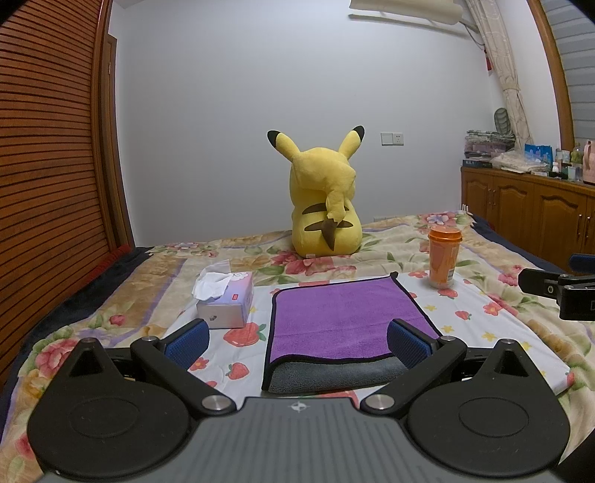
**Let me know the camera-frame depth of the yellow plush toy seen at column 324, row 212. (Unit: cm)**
86.4 centimeters

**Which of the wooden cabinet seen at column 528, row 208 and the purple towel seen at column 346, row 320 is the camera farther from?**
the wooden cabinet

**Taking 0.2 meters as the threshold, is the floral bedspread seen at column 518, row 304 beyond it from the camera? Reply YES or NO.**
YES

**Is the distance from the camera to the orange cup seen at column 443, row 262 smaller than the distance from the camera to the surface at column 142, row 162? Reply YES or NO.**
YES

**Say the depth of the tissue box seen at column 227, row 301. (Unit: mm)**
501 millimeters

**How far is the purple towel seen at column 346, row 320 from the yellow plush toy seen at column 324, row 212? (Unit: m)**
0.441 meters

